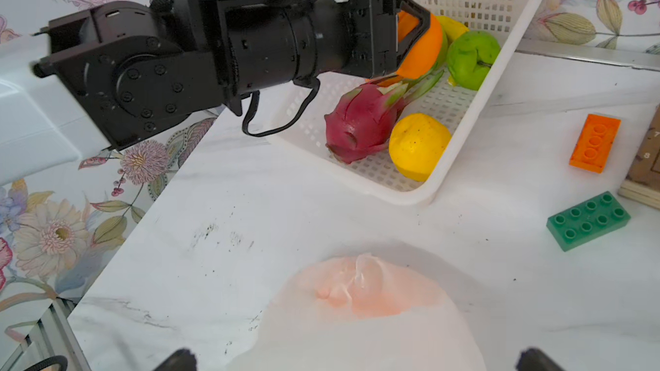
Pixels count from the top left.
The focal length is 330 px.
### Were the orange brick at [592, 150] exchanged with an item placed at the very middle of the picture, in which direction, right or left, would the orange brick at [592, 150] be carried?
Left.

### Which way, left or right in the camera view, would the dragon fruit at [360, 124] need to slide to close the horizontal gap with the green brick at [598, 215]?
Right.

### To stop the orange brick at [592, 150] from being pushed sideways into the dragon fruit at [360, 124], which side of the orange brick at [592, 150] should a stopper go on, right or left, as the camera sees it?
Left.

